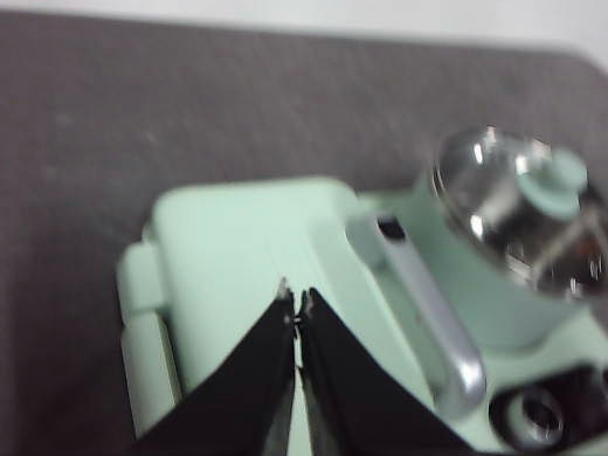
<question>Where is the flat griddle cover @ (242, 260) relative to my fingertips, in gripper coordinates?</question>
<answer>Left: 1.5 in, down: 4.0 in and forward: 7.7 in.</answer>
